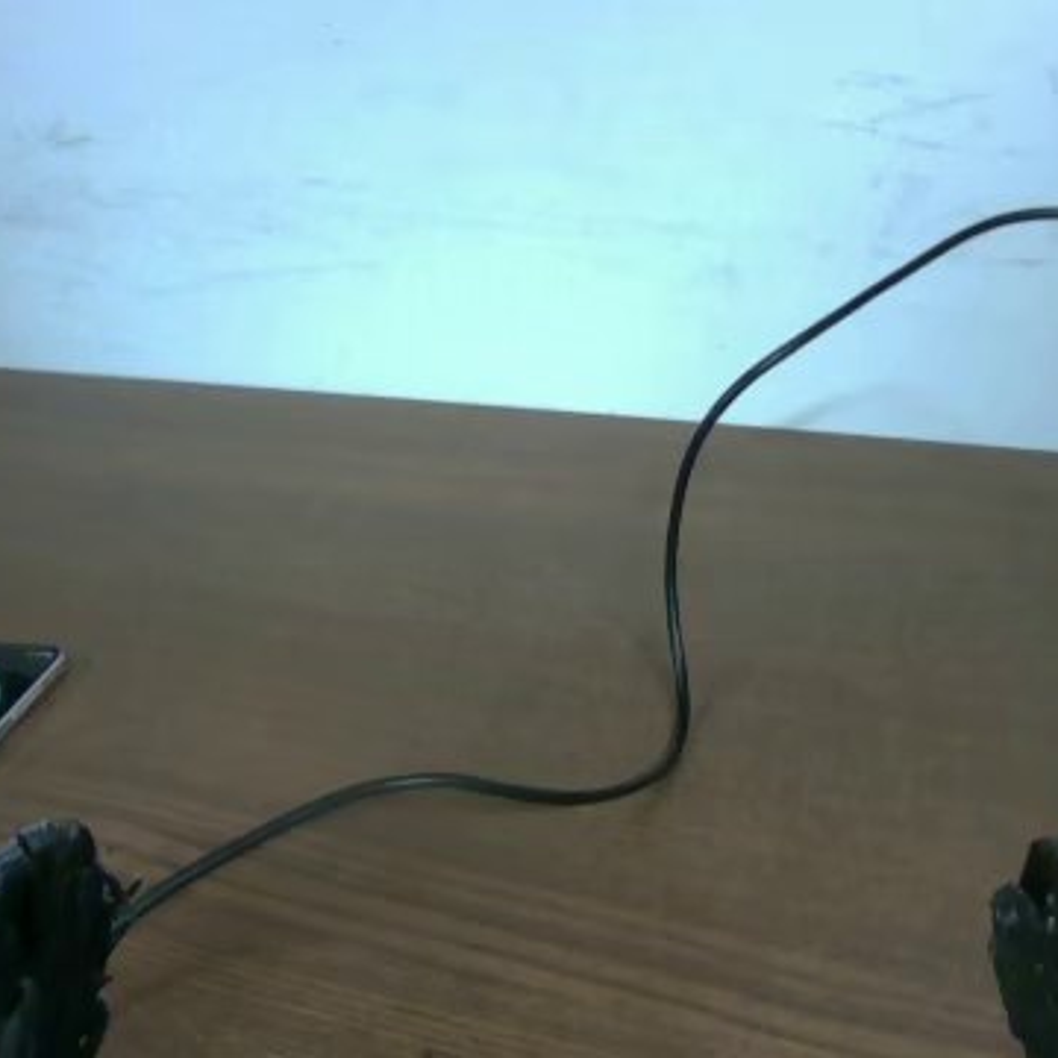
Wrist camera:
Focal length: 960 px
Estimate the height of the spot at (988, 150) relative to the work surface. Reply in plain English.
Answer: The spot at (988, 150) is 6.9 in above the work surface.
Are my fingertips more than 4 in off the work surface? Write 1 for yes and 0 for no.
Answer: 1
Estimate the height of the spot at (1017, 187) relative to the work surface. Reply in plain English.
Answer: Measured up from the work surface, the spot at (1017, 187) is at 6.1 in.
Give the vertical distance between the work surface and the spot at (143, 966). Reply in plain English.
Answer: Relative to the work surface, the height of the spot at (143, 966) is 0.0 in.
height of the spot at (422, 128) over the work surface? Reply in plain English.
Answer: Relative to the work surface, the height of the spot at (422, 128) is 7.1 in.
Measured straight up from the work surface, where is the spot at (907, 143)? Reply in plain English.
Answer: The spot at (907, 143) is 7.0 in above the work surface.
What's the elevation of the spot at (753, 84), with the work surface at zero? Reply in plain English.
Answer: The spot at (753, 84) is 8.1 in above the work surface.
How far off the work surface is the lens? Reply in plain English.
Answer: The camera is 9.7 in above the work surface.
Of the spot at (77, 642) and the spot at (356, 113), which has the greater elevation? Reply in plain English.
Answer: Of the spot at (77, 642) and the spot at (356, 113), the spot at (356, 113) is higher.
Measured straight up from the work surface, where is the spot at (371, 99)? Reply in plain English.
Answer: The spot at (371, 99) is 7.8 in above the work surface.
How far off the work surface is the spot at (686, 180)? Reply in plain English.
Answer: Measured up from the work surface, the spot at (686, 180) is at 6.1 in.
